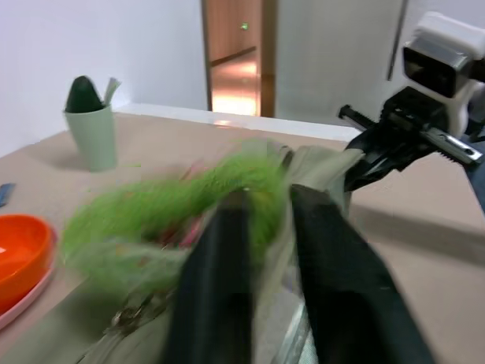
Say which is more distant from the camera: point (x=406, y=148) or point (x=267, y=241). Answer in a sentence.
Point (x=406, y=148) is farther.
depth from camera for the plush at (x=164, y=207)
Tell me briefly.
About 12.0 centimeters.
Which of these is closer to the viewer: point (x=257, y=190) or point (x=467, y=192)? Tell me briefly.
Point (x=257, y=190), I think.
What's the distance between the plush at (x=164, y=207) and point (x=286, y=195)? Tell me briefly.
4.7 centimeters or so.
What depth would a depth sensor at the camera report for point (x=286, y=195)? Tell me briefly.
Around 10.8 centimeters.
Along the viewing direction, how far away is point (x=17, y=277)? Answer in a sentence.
It's roughly 26.1 centimeters from the lens.
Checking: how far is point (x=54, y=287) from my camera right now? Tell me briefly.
Somewhere near 29.9 centimeters.
